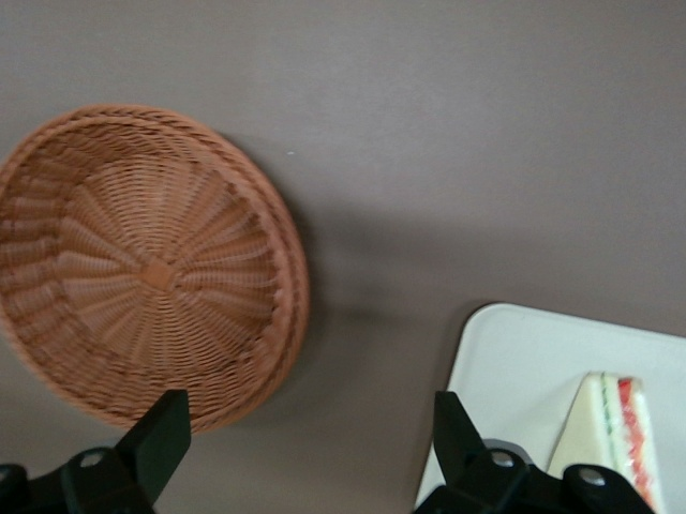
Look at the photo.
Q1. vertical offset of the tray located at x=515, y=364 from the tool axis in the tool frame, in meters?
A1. down 0.082 metres

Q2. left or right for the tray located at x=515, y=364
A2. right

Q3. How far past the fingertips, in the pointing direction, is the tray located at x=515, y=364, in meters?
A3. 0.218 metres

